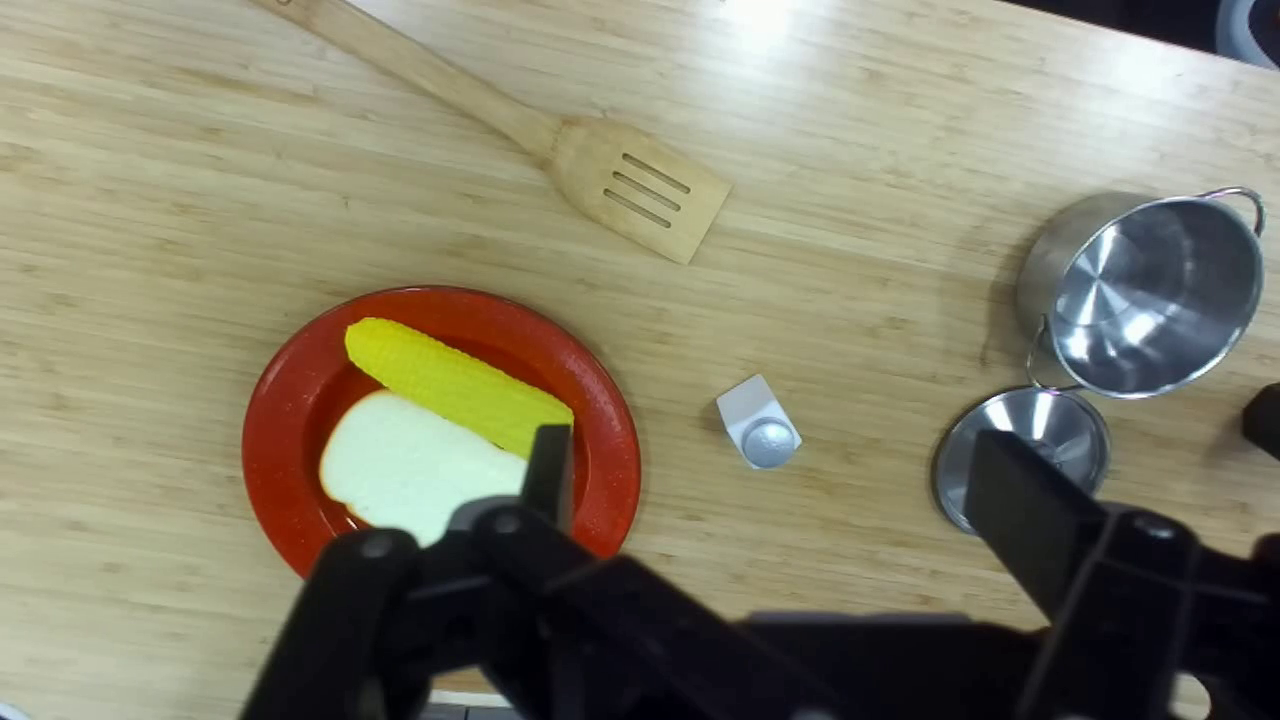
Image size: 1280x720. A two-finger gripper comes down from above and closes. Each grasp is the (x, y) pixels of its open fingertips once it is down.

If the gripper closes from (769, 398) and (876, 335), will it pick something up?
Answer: No

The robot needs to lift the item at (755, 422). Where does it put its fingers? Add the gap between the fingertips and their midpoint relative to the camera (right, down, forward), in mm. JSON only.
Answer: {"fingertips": [[721, 444], [797, 399]], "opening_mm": 56, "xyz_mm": [75, 38, 467]}

